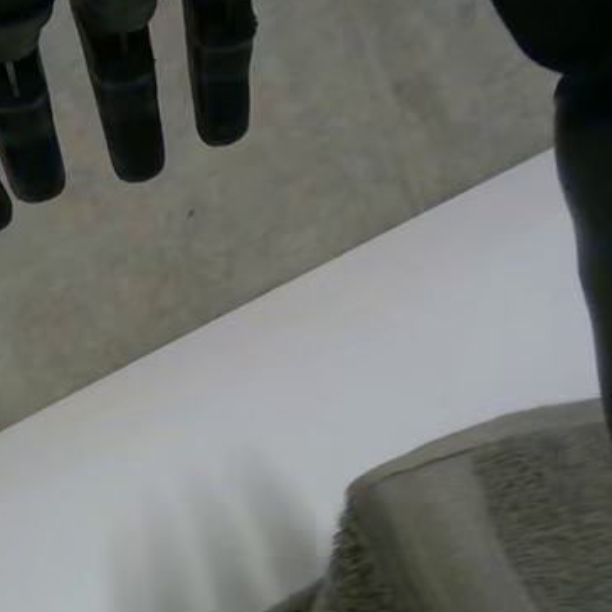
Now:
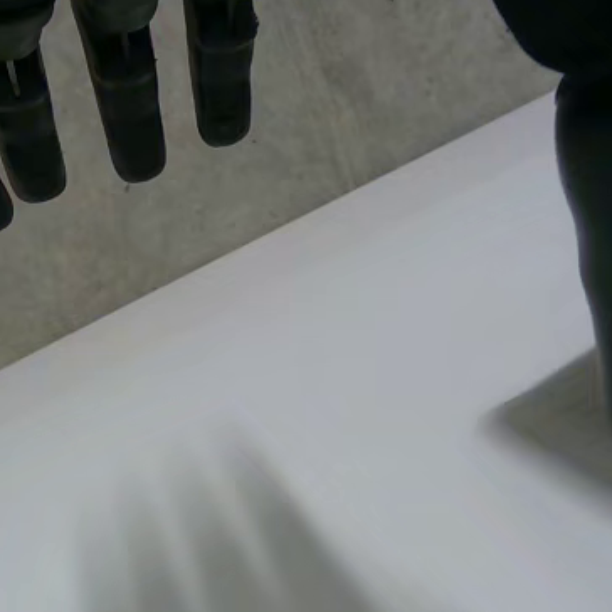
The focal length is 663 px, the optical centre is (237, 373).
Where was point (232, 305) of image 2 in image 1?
[303, 336]
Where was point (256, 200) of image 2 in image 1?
[323, 224]
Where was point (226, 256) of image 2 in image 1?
[291, 281]
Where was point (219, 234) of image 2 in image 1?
[284, 259]
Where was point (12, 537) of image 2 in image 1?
[83, 595]
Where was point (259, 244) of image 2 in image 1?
[327, 269]
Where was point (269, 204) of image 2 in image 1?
[337, 227]
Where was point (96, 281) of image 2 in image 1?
[158, 309]
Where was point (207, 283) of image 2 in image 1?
[274, 311]
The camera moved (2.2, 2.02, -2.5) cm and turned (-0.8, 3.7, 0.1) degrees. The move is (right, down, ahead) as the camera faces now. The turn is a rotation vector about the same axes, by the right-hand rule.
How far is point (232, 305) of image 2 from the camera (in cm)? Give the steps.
Same point in image 1: (303, 336)
Lens distortion: small
Corrected for the turn = (303, 336) rotated by (0.8, -3.7, -0.1) degrees = (260, 327)
Disparity in x = 260 - 232 = 28 px
Pixels from centre = 260 - 237 = 23 px
Depth = (focal length × move right - pixels from centre × move ahead) / disparity = (663 × 2.2 - 23 × (-2.5)) / 28 = (1458.6 - (-57.5)) / 28 = 1516.1 / 28 = 54.1 cm
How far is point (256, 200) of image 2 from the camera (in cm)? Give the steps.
Same point in image 1: (323, 224)
Lens distortion: small
Corrected for the turn = (323, 224) rotated by (0.8, -3.7, -0.1) degrees = (280, 215)
Disparity in x = 280 - 256 = 24 px
Pixels from centre = 280 - 237 = 43 px
Depth = (focal length × move right - pixels from centre × move ahead) / disparity = (663 × 2.2 - 43 × (-2.5)) / 24 = (1458.6 - (-107.5)) / 24 = 1566.1 / 24 = 65.3 cm
